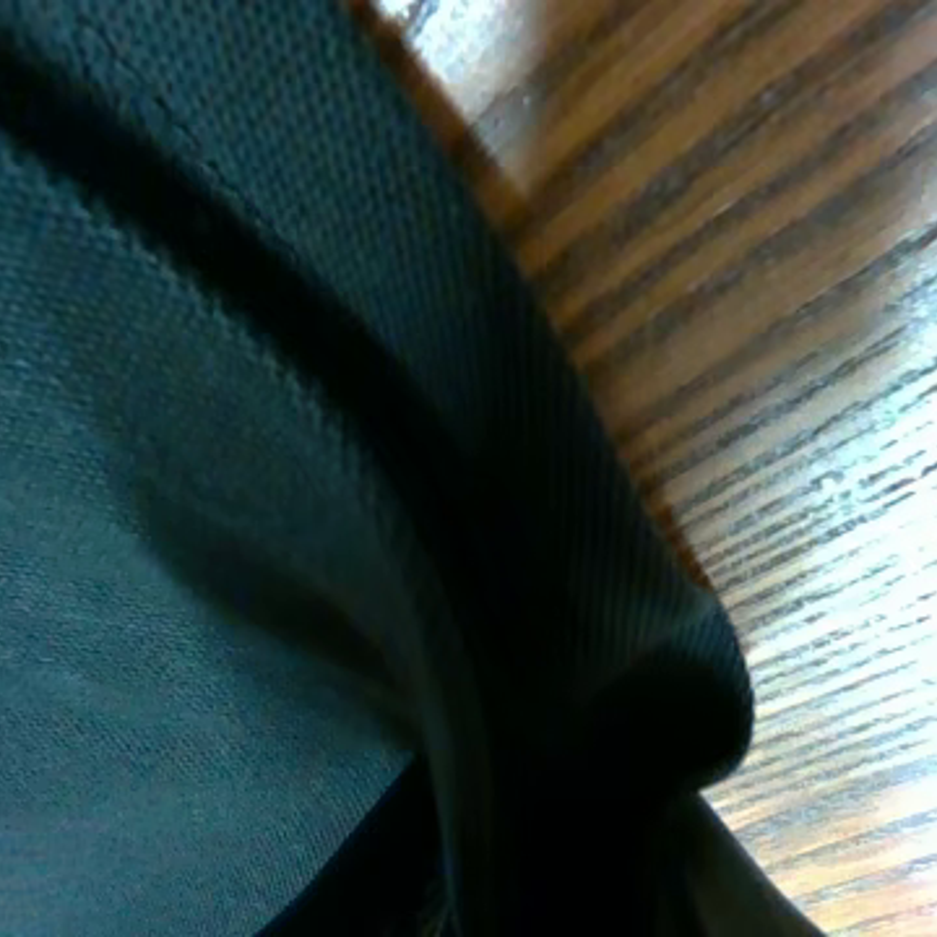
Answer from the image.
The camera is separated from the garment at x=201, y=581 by eight centimetres.
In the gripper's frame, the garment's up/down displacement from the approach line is three centimetres up.
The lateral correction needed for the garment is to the left.
